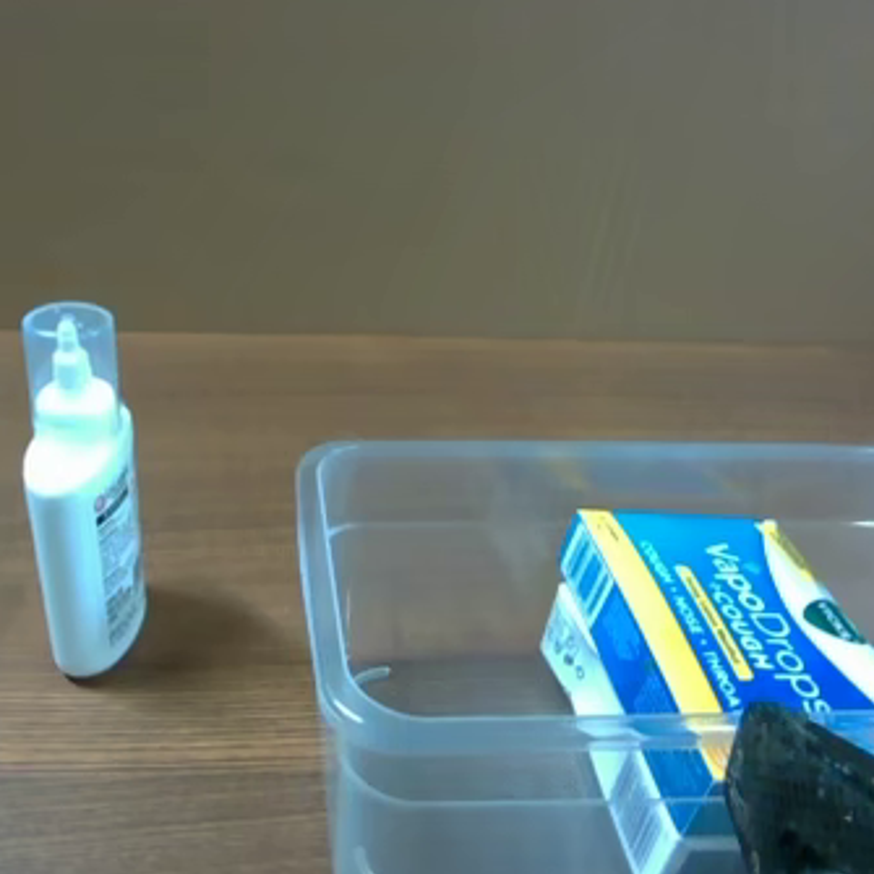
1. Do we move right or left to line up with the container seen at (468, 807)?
right
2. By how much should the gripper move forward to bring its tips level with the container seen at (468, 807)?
8.2 centimetres
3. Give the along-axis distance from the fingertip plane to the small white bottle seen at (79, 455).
18.4 centimetres
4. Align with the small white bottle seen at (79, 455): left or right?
left
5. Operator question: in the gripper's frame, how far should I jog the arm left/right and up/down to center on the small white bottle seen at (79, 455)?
left 8.4 centimetres, down 5.8 centimetres
